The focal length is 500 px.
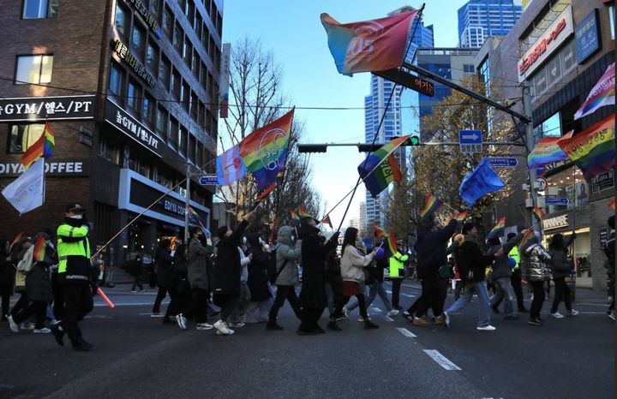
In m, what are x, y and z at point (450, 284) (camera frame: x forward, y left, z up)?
(23.23, -6.59, -3.96)

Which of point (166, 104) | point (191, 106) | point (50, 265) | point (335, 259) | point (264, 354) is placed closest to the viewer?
point (264, 354)

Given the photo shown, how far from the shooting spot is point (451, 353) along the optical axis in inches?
242

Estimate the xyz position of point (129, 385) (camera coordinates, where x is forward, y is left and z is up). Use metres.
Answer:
(4.64, 1.66, -1.73)

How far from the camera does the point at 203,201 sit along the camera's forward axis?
44375mm

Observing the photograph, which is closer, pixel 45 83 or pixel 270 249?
pixel 270 249

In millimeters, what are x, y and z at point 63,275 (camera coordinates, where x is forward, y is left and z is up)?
(6199, 3031, -940)

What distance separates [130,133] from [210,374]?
870 inches

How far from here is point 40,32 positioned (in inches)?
925

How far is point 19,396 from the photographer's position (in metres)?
4.24

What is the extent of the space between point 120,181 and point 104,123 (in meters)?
3.41

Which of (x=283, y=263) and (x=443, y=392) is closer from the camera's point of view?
(x=443, y=392)

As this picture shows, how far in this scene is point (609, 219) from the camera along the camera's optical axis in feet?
30.5

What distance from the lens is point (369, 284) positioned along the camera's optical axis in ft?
33.8

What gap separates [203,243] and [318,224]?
221 centimetres

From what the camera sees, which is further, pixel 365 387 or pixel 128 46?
pixel 128 46

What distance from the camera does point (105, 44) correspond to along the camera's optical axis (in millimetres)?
22922

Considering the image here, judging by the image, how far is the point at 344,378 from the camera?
16.0 feet

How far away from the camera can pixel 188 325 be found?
364 inches

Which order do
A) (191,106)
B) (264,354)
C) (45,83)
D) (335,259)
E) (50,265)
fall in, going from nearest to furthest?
(264,354) → (50,265) → (335,259) → (45,83) → (191,106)

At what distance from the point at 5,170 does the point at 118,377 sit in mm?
21125

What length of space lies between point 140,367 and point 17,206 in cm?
643

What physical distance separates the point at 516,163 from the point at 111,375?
46.1 ft
